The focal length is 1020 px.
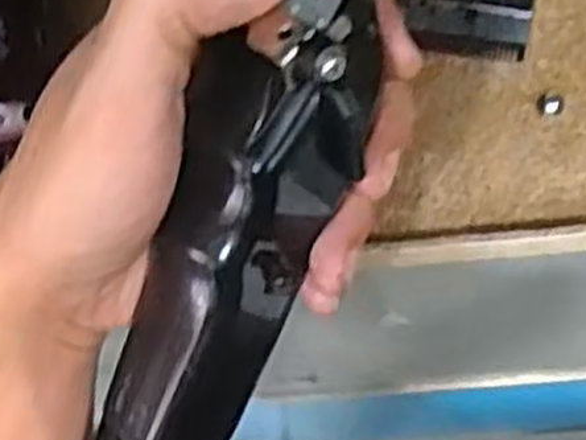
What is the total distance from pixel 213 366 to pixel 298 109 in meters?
0.082

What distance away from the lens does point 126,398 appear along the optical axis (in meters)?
0.312

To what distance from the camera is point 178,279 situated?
0.303 meters

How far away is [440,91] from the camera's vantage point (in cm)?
34.0

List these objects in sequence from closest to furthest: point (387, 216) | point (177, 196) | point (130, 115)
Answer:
point (130, 115)
point (177, 196)
point (387, 216)

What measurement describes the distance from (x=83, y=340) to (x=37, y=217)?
5.6cm

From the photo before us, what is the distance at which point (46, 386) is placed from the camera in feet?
1.017

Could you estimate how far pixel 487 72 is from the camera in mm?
339

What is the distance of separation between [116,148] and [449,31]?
13.9 centimetres

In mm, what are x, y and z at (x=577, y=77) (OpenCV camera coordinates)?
(95, -48, 333)

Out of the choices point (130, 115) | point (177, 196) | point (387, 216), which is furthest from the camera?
point (387, 216)

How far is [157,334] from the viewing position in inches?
12.22

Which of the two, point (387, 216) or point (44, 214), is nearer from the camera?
point (44, 214)

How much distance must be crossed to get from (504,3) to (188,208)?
13.7 centimetres

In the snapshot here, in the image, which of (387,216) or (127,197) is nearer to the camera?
(127,197)

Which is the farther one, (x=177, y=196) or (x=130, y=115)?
(x=177, y=196)

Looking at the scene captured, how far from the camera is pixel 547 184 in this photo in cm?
32.4

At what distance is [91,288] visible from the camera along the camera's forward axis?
291mm

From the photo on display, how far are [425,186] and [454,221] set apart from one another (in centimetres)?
1.5

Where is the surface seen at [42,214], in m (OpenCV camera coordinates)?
(-0.062, -0.001, 0.267)

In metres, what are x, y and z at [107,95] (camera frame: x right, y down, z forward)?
(-0.044, -0.030, 0.252)

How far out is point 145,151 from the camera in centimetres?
25.8

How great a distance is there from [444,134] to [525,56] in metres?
0.039
